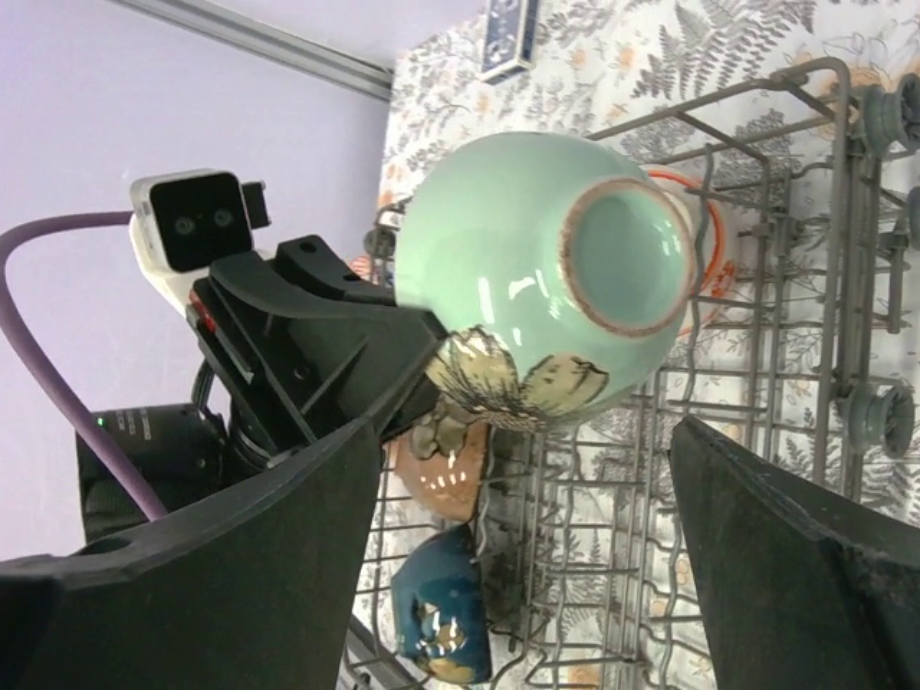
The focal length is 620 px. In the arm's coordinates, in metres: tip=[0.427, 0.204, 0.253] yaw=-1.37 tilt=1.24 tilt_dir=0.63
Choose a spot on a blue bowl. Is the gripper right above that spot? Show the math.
Blue bowl: pixel (434, 582)
Going straight down, the gripper lands at: (826, 436)
Gap right in the picture ≈ -0.299 m
Gap up in the picture ≈ -0.099 m
Picture right, in the arm's axes = (cos(yaw), sin(yaw)) = (cos(-1.37), sin(-1.37)) = (0.199, -0.980)
Picture up, in the arm's axes = (-sin(yaw), cos(yaw)) = (0.980, 0.199)
Move = gap right · picture right + gap up · picture up = -0.299 · (0.199, -0.980) + (-0.099) · (0.980, 0.199) = (-0.157, 0.273) m
Goal = tip + move = (0.427, 0.204) + (-0.157, 0.273) = (0.270, 0.477) m
Distance to move = √((-0.157)² + 0.273²) = 0.315 m
Lined up (within 0.02 m)? 0.315 ≥ 0.02, so no
